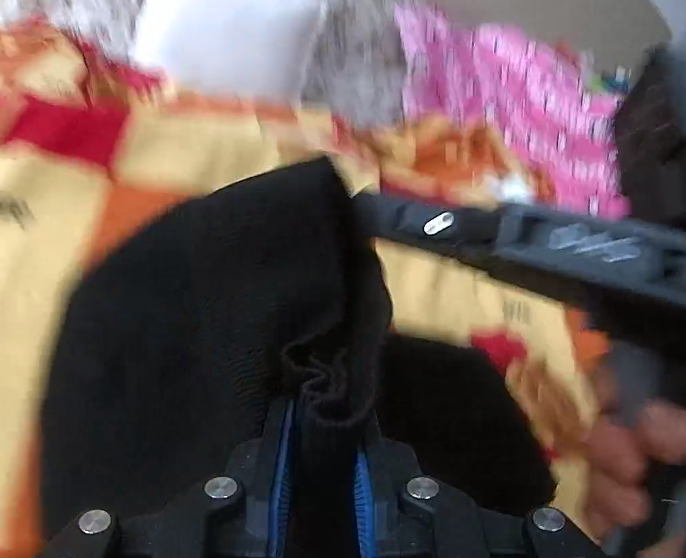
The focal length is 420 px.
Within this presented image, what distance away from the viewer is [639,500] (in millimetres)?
106

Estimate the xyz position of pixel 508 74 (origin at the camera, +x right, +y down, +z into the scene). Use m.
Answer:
(0.539, -0.660, 1.153)

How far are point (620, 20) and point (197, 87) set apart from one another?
179.9 cm

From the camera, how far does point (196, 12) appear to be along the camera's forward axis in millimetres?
672

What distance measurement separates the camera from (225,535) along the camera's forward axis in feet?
0.211

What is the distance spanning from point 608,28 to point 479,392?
6.181ft

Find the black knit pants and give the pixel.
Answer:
(206, 298)

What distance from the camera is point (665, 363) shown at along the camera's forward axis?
4.32 inches

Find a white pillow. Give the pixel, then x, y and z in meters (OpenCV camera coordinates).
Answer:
(221, 34), at (-0.231, -0.484, 0.694)

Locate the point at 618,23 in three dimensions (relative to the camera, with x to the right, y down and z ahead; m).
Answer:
(1.224, -1.137, 1.274)

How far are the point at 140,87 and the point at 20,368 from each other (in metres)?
0.640

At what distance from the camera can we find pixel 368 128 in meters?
0.965

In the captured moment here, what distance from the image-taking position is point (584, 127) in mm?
918

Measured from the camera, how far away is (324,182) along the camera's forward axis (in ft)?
0.491

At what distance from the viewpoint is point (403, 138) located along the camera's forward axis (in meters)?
0.822

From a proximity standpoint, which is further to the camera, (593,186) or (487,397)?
(593,186)

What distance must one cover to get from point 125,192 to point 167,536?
0.938 feet

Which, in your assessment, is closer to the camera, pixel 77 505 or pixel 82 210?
pixel 77 505

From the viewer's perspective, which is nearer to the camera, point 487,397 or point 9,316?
point 9,316
